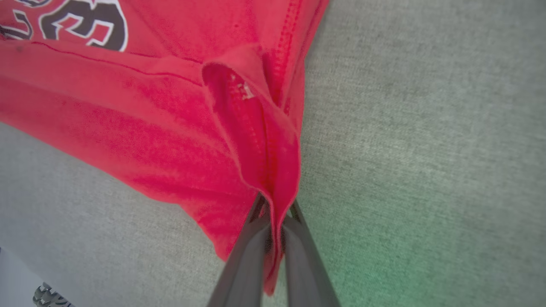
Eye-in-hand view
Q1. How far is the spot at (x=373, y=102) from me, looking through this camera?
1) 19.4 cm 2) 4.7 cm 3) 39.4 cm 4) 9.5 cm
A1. 4

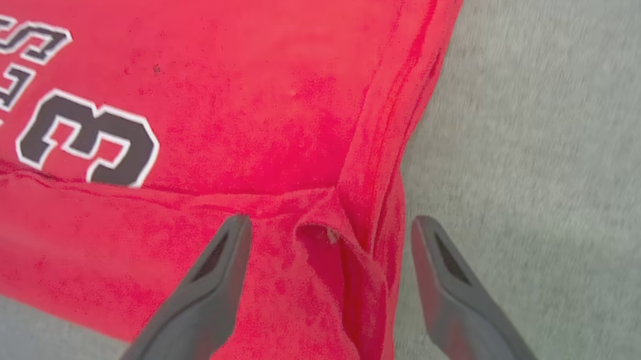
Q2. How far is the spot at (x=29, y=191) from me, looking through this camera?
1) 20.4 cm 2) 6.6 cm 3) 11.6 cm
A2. 1

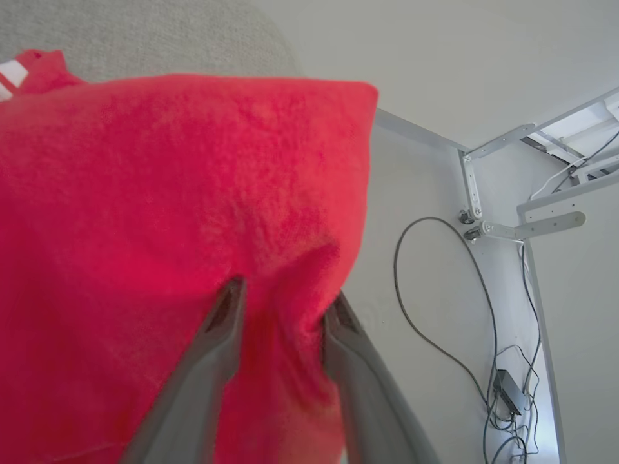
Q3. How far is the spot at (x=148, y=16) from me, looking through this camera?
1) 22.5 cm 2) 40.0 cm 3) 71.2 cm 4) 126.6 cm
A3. 1

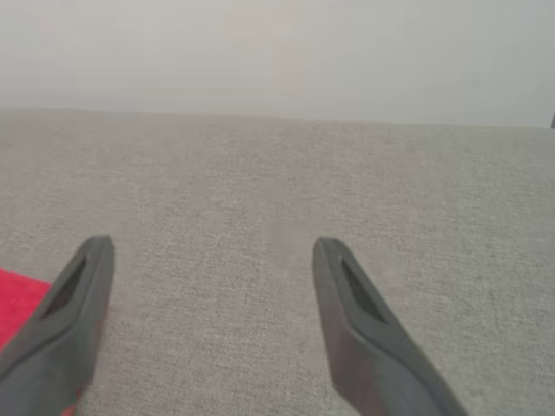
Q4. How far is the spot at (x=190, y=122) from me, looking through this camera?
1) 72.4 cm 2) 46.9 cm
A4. 2

